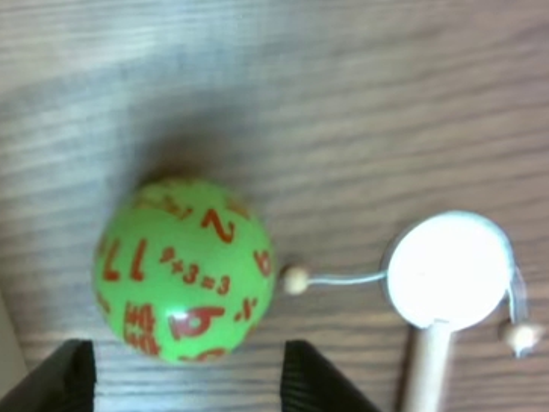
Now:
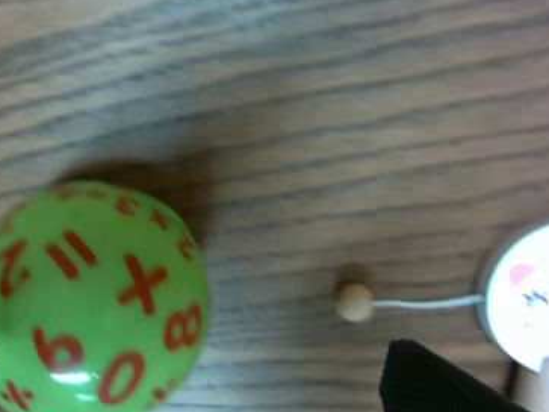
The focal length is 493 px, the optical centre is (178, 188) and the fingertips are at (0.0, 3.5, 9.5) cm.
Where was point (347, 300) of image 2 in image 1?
[289, 280]
